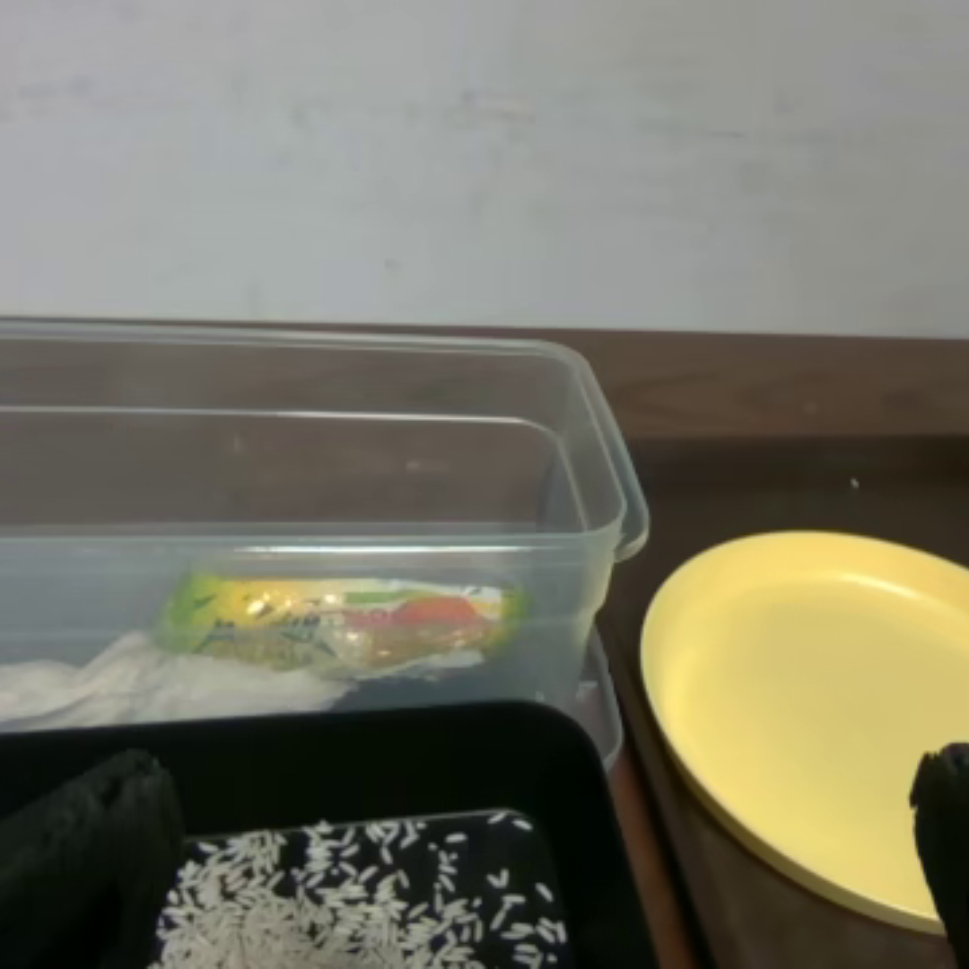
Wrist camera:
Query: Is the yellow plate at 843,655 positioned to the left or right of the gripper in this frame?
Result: right
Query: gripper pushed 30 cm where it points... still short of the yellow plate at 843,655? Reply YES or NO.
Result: NO
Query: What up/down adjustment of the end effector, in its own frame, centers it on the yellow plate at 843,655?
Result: down by 0.143 m
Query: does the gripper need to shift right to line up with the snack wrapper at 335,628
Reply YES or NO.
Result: NO
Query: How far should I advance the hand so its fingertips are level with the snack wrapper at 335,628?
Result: 0.178 m
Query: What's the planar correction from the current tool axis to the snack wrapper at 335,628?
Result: left by 0.071 m and down by 0.104 m
